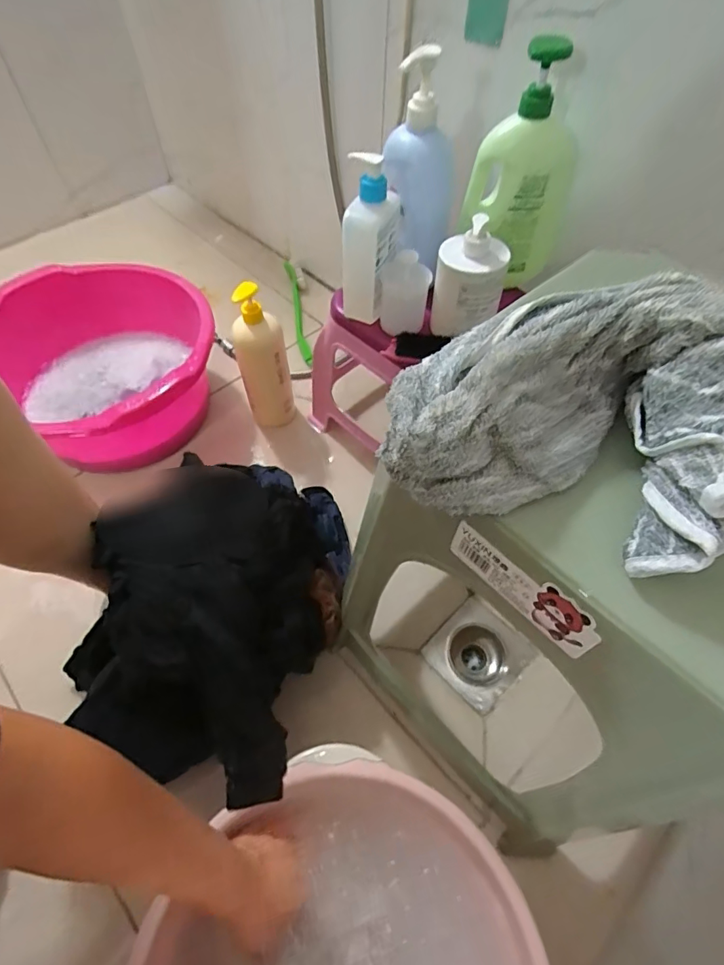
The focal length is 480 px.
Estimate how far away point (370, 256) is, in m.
0.572
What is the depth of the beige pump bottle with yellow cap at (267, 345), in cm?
79.8
